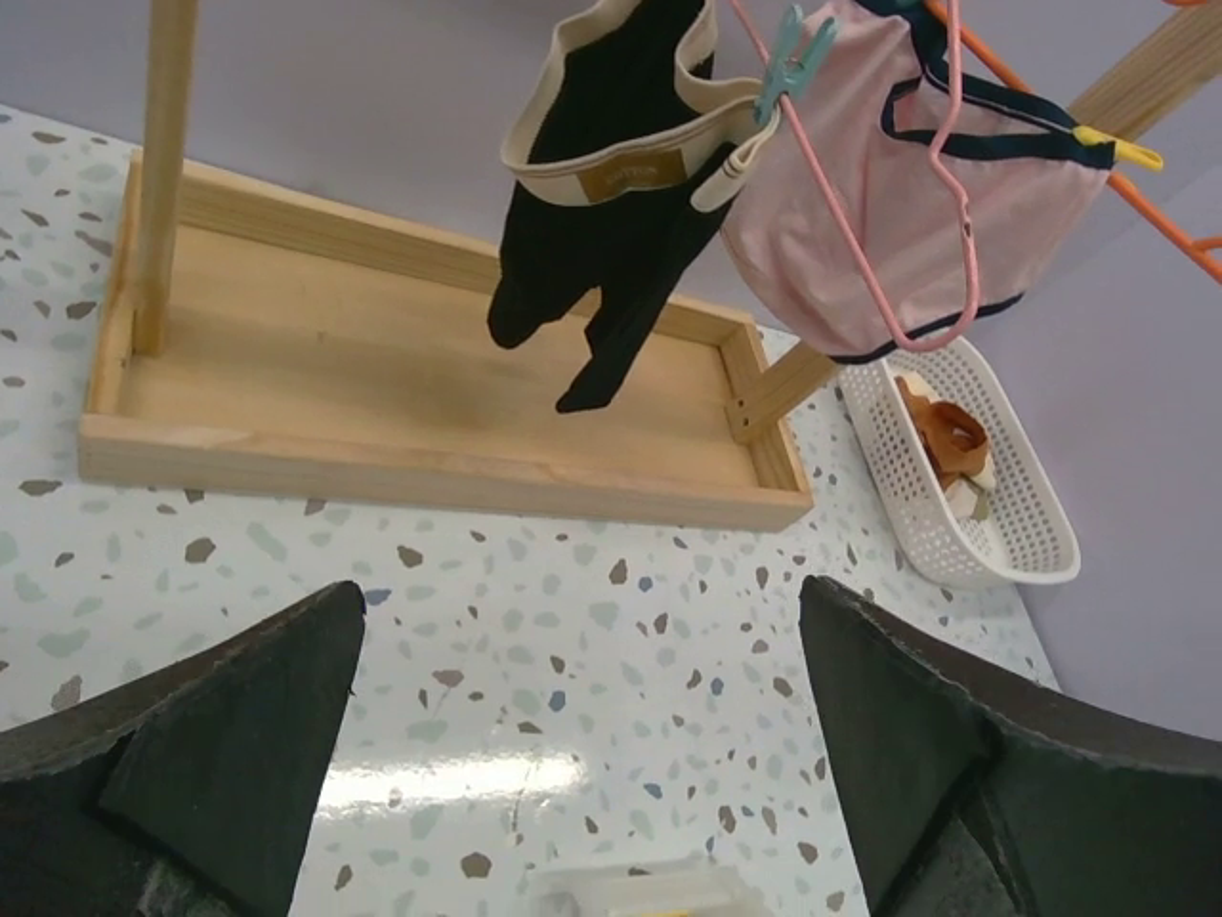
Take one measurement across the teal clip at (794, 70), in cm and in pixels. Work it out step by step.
True size ≈ 2.2 cm
Edges: (769, 61), (812, 77)
Apparent size = √((812 - 769)² + (77 - 61)²) = 46 px
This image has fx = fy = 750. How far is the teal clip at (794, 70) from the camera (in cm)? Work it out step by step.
Distance from the camera = focal length × true size / apparent size = 750 × 2.2 / 46 = 35.9 cm
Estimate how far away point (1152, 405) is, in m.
0.822
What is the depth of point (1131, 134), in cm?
47.0
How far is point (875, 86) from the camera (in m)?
0.474
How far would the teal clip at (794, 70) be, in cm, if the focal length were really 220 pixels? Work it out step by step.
Distance from the camera = focal length × true size / apparent size = 220 × 2.2 / 46 = 10.5 cm
